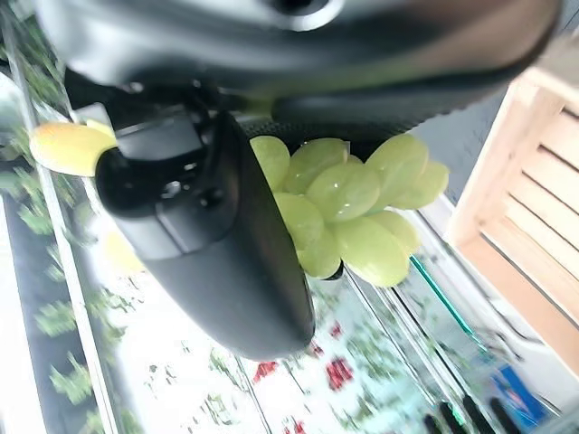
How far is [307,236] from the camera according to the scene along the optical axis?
0.097 m

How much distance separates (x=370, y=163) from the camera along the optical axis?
0.349 ft

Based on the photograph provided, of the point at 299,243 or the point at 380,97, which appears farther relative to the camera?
the point at 299,243

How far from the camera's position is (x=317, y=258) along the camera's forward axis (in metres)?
0.102

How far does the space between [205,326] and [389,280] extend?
0.067m

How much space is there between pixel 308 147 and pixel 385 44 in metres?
0.061

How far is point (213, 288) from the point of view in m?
0.066

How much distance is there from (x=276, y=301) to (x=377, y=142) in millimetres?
72

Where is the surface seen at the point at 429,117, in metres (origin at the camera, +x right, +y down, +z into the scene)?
(0.036, -0.028, 0.069)

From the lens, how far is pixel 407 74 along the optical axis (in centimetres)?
4.8

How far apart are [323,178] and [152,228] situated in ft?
0.213

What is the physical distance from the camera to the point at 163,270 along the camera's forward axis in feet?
0.204

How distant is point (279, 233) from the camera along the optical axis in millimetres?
73

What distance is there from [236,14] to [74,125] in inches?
3.76

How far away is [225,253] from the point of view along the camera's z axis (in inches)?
2.36

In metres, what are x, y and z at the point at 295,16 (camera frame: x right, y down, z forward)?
(0.001, -0.030, 0.038)

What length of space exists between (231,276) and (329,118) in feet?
0.151

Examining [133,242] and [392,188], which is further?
[392,188]

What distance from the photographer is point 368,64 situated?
0.046 m

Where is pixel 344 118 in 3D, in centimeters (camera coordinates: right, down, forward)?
(1.5, -2.8, 7.0)

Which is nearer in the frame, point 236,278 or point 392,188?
point 236,278
